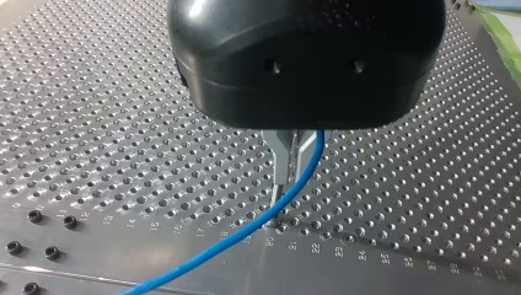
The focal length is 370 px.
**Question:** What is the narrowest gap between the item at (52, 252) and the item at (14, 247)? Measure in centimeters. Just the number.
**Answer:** 2.0

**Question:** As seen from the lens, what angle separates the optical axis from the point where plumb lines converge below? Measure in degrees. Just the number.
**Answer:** 47

